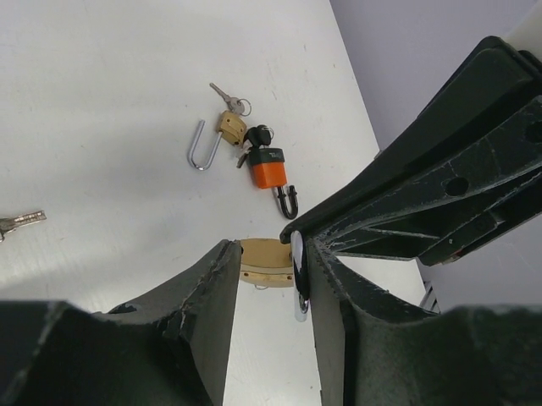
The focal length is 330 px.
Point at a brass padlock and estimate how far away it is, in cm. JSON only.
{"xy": [232, 127], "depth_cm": 34.5}
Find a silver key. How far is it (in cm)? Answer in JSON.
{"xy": [8, 224], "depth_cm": 19.5}
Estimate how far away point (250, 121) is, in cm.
38.5
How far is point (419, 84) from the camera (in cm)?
62.8
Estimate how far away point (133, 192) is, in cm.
26.1
